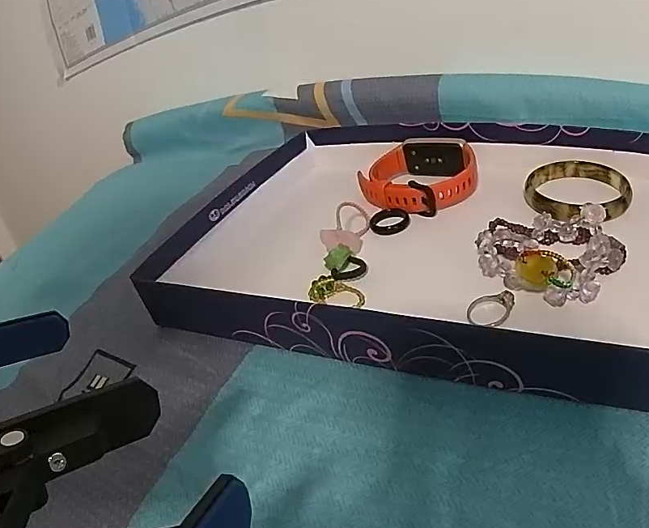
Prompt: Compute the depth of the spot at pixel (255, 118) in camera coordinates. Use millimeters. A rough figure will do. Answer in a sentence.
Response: The depth of the spot at pixel (255, 118) is 489 mm.

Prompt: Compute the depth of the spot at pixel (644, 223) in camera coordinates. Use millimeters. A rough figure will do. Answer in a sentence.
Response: The depth of the spot at pixel (644, 223) is 219 mm.

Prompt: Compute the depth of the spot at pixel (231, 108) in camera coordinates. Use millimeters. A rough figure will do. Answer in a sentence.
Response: The depth of the spot at pixel (231, 108) is 501 mm.

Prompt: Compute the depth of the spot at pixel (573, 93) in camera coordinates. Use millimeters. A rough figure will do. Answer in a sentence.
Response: The depth of the spot at pixel (573, 93) is 313 mm.

